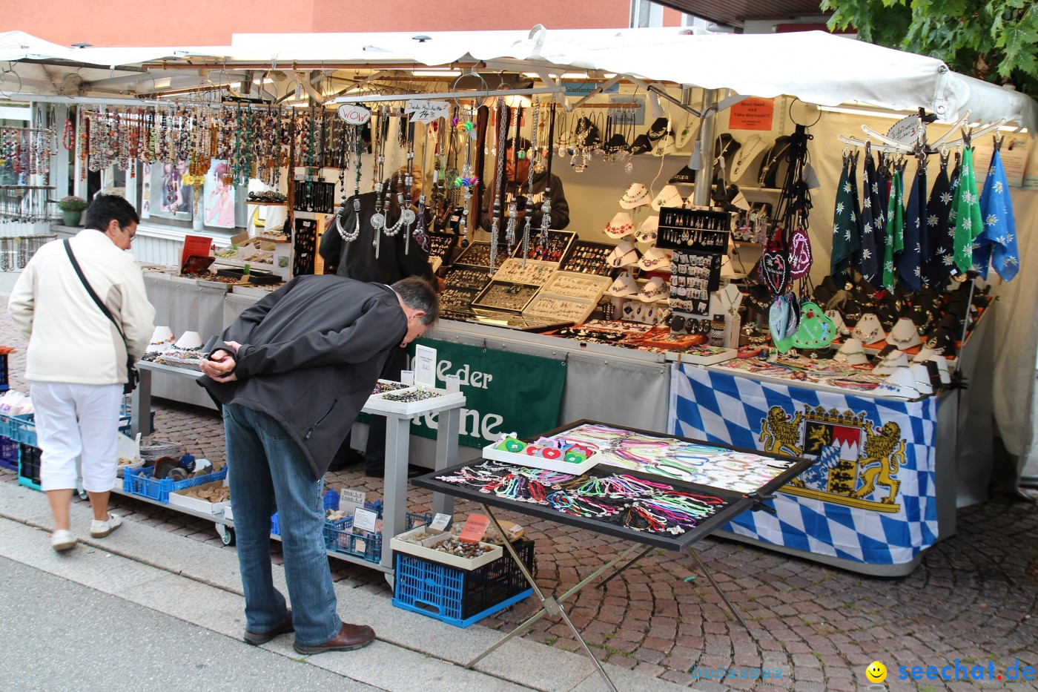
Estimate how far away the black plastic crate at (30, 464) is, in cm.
540.6
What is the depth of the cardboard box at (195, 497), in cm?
482.0
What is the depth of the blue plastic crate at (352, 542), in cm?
435.2
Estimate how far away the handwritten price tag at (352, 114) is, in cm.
537.1
